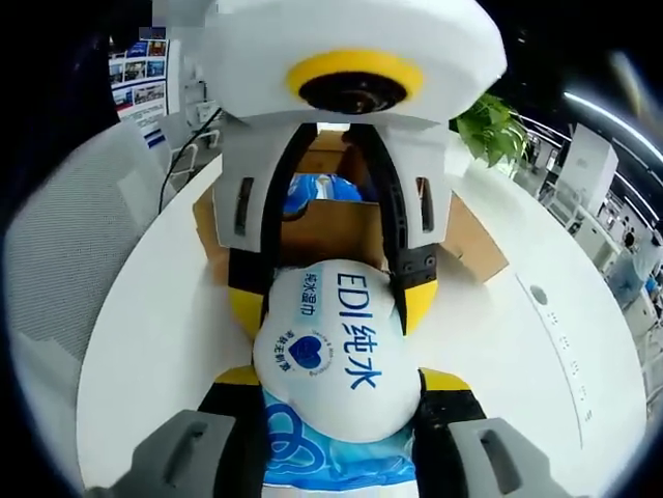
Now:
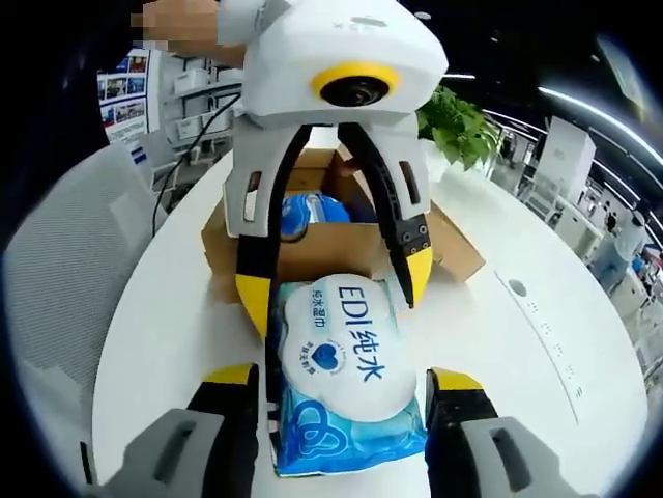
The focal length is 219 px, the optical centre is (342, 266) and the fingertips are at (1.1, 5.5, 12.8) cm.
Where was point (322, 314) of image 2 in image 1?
[312, 301]
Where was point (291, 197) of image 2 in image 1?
[300, 177]
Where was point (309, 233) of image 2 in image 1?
[311, 210]
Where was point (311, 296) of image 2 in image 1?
[303, 279]
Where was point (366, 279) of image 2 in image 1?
[372, 268]
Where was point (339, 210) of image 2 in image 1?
[351, 191]
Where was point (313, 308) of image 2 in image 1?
[302, 293]
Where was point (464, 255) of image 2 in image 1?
[486, 253]
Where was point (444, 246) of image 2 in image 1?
[466, 241]
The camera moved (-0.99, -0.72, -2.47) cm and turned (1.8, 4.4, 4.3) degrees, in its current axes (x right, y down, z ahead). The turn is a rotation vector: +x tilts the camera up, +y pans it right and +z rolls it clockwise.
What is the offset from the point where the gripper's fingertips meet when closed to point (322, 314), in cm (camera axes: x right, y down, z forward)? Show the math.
Match in image 1: (312, 301)
Lens distortion: small
Without the rotation = (312, 301) rotated by (-1.8, -4.4, -4.3) degrees = (297, 311)
Disparity in x = 297 - 322 = -25 px
Pixels from centre = 297 - 342 = -45 px
Depth = (focal length × move right - pixels from centre × move ahead) / disparity = (219 × (-0.99) - (-45) × (-2.47)) / (-25) = (-216.81 - 111.15) / (-25) = -327.96 / (-25) = 13.1 cm
Right of the camera = (x - centre x) × depth / focal length = (322 - 342) × 13.1 / 219 = -1.2 cm
Down from the camera = (y - centre y) × depth / focal length = (314 - 266) × 13.1 / 219 = 2.9 cm
Offset = (right, down, depth) - fingertips = (-1.2, 2.9, 13.1) - (1.1, 5.5, 12.8) = (-2.3, -2.6, 0.3) cm
Between the fingers? no
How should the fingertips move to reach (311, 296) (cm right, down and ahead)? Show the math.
Match in image 1: (303, 279)
Lens distortion: small
Without the rotation = (303, 279) rotated by (-1.8, -4.4, -4.3) degrees = (287, 290)
Disparity in x = 287 - 311 = -24 px
Pixels from centre = 287 - 342 = -55 px
Depth = (focal length × move right - pixels from centre × move ahead) / disparity = (219 × (-0.99) - (-55) × (-2.47)) / (-24) = (-216.81 - 135.85) / (-24) = -352.66 / (-24) = 14.7 cm
Right of the camera = (x - centre x) × depth / focal length = (311 - 342) × 14.7 / 219 = -2.1 cm
Down from the camera = (y - centre y) × depth / focal length = (296 - 266) × 14.7 / 219 = 2.0 cm
Offset = (right, down, depth) - fingertips = (-2.1, 2.0, 14.7) - (1.1, 5.5, 12.8) = (-3.2, -3.5, 1.9) cm
Between the fingers? no
